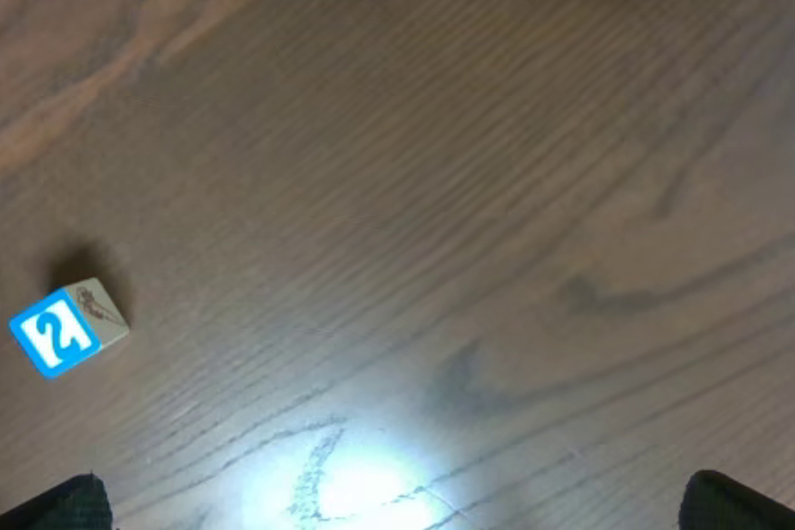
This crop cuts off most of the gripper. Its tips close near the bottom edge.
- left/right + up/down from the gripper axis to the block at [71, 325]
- 13.2 cm to the left / 3.8 cm down
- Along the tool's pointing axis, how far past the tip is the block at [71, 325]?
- 14.5 cm
